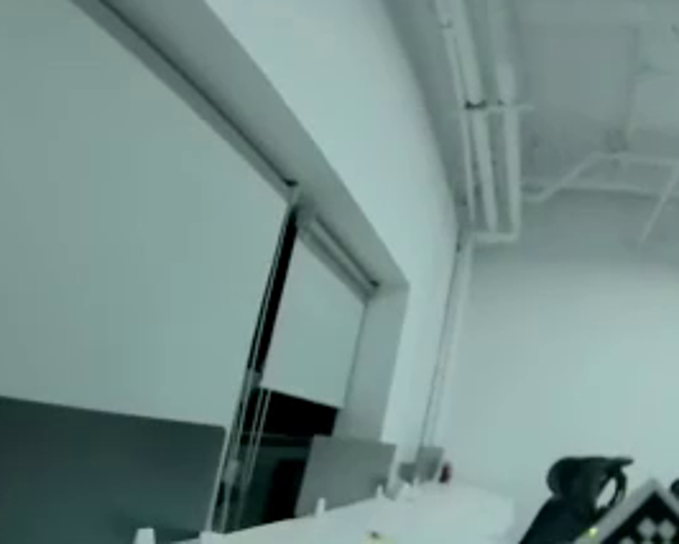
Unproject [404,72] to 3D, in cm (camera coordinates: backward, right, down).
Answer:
(-185.0, 31.2, -96.1)

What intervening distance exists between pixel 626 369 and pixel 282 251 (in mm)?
2702

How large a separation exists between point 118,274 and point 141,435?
1.131ft

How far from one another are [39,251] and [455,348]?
2.736 meters

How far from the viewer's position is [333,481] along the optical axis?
1080 mm

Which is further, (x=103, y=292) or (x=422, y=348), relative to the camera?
(x=422, y=348)

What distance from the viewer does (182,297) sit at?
85.7 centimetres

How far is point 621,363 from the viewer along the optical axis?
2510 mm

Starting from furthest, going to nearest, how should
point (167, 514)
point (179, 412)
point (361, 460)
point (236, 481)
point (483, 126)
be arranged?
point (483, 126) > point (361, 460) > point (236, 481) > point (179, 412) > point (167, 514)

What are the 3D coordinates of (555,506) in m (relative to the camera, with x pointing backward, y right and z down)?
(-0.951, 0.683, 0.671)

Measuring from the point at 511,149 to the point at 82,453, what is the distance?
250.2cm

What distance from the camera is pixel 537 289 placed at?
9.655 feet

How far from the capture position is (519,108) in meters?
1.976

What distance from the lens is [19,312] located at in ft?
1.720

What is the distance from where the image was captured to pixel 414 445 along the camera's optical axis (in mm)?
2320

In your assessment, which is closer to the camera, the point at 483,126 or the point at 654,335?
the point at 483,126

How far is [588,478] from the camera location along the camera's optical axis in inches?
30.23

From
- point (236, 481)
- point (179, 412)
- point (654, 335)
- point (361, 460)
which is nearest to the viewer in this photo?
point (179, 412)

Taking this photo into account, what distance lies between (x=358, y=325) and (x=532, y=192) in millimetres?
2206

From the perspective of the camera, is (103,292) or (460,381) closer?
(103,292)

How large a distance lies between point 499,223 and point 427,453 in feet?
6.445

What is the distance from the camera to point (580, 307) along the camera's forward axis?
2783 mm

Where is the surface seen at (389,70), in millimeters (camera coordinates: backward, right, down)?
(-1650, 215, -867)
